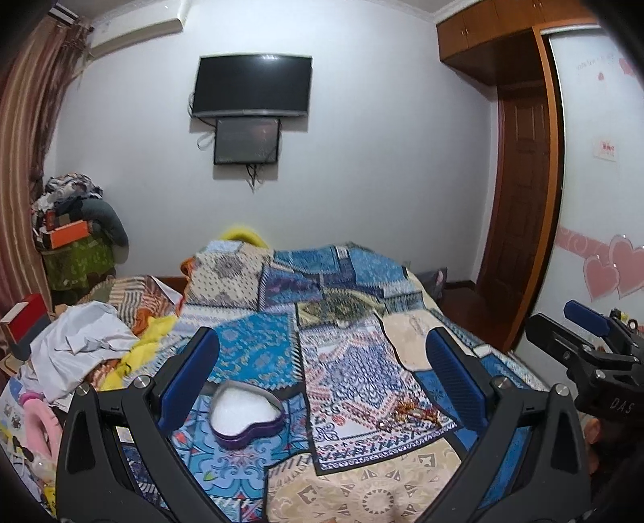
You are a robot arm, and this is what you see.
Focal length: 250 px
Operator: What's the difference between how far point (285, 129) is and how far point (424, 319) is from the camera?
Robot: By about 34.1 inches.
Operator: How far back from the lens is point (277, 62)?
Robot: The depth is 45.7 inches.
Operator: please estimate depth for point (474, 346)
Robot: About 16.4 inches from the camera.
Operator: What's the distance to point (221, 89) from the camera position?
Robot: That's 45.2 inches.
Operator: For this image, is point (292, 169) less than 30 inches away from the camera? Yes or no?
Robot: no
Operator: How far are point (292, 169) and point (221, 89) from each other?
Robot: I get 28.0 inches.
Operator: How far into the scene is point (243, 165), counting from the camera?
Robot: It's 55.6 inches away.
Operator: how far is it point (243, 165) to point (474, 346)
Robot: Roughly 58.9 inches.
